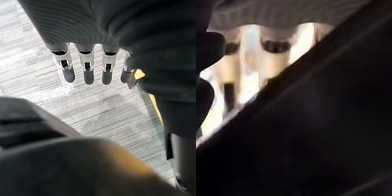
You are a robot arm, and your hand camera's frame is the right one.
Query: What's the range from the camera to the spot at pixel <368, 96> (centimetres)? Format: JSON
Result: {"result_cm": 7.5}
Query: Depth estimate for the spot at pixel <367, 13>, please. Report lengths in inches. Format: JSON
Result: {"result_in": 2.7}
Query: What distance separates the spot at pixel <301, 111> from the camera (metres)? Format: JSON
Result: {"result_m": 0.074}
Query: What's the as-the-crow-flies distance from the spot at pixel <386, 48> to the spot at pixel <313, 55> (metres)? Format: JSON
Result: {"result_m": 0.016}
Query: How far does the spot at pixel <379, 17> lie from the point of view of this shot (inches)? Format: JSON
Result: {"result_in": 2.7}
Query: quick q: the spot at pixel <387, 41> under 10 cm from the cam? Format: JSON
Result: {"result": true}
